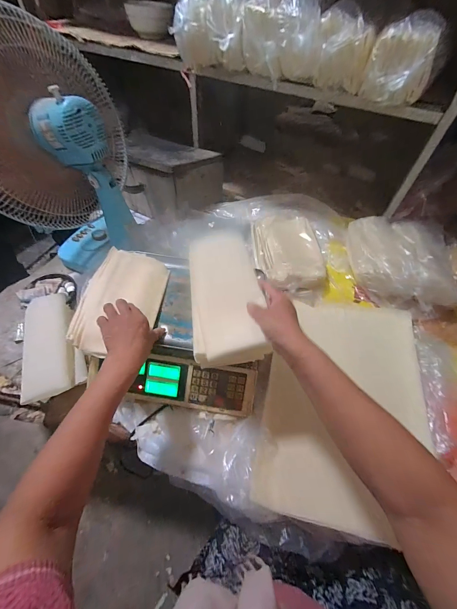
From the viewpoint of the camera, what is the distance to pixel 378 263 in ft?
2.236

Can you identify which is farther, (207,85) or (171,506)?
(207,85)

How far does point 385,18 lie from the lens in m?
0.711

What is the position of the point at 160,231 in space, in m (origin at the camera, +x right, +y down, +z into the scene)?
(-0.212, -0.228, 0.799)

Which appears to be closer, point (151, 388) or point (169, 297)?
point (151, 388)

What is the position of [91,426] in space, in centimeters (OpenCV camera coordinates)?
(-16.7, 14.8, 31.1)

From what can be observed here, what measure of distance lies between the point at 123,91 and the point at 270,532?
1.460 metres

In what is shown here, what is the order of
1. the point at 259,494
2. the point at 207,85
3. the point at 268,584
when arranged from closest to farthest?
the point at 268,584 → the point at 259,494 → the point at 207,85

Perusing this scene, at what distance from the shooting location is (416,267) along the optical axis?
0.631 metres

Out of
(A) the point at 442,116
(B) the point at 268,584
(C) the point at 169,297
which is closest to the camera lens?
(B) the point at 268,584

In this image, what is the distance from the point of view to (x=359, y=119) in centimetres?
109.7

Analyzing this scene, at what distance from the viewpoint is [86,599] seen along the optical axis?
0.661m

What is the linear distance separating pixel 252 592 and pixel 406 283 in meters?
0.679

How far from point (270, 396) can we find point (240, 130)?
4.021 feet

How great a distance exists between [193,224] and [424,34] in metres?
0.685

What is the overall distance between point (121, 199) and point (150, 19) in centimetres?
74.6

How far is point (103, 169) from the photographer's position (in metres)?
0.587

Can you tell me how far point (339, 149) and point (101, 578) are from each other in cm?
180.1

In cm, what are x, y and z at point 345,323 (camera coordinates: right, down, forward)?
(29.7, 4.8, 64.7)

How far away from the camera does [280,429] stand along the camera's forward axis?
0.497 m

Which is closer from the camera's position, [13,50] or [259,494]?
[259,494]

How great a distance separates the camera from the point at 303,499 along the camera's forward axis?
44.2 cm

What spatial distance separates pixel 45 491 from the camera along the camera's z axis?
10.16 inches
